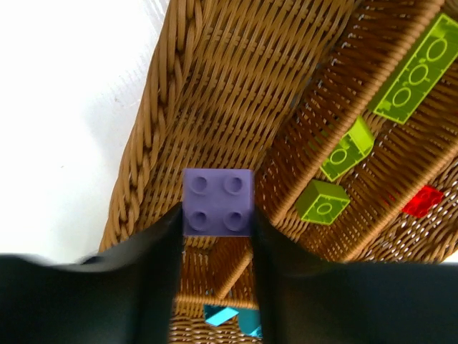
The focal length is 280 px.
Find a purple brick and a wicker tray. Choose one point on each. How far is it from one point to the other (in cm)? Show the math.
Purple brick: at (218, 197), depth ~ 13.5 cm
Wicker tray: at (154, 129), depth ~ 14.2 cm
Offset in the image plane ~ 4.7 cm
Depth offset = 14.2 - 13.5 = 0.7 cm
Total distance = sqrt(offset in the image plane**2 + depth offset**2) = sqrt(4.7**2 + 0.7**2) = 4.8 cm
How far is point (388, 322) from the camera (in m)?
0.030
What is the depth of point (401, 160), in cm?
21.3
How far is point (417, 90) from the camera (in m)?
0.189
